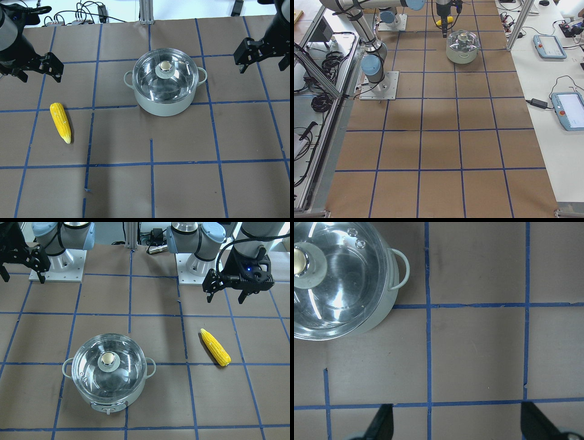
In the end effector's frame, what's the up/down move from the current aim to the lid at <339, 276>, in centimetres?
It's 13.3 centimetres up.

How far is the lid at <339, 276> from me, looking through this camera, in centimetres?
About 39.2 centimetres from the camera.

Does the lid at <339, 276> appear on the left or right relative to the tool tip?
Left for the lid at <339, 276>.

